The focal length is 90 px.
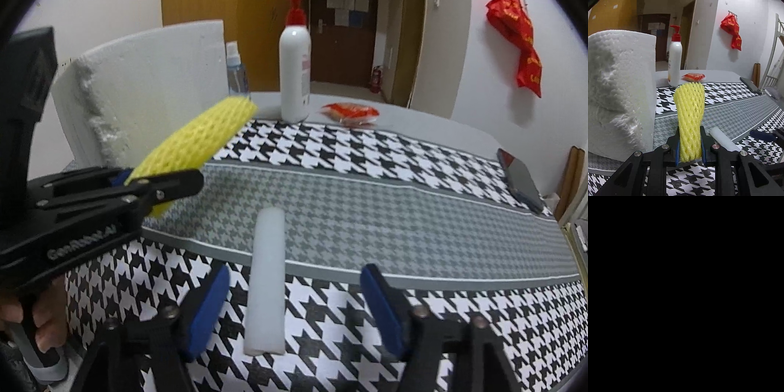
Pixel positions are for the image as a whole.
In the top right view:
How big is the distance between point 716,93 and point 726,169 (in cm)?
27.6

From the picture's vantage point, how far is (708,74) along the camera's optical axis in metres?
0.450

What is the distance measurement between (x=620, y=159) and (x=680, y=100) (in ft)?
0.434

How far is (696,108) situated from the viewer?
0.116 meters

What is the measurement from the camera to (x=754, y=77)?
1.771 m

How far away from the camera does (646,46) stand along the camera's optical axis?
0.097 meters

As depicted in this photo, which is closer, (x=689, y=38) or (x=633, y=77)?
(x=633, y=77)

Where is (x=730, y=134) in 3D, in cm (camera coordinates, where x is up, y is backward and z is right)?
(-7.6, -17.1, 9.4)

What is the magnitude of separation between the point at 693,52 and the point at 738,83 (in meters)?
1.478

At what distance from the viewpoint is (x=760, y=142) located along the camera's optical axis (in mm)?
147

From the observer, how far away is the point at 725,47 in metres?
1.221

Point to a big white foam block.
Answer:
[608,90]

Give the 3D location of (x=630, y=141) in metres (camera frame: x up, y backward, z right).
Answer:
(-0.036, -0.064, -0.049)

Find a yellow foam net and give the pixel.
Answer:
(690, 114)

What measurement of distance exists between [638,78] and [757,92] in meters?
0.483

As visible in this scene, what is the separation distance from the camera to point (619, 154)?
0.078 meters

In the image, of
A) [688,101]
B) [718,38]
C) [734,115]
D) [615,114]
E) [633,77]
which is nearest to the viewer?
[615,114]

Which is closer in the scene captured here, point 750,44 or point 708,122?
point 708,122

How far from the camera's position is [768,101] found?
1.040ft
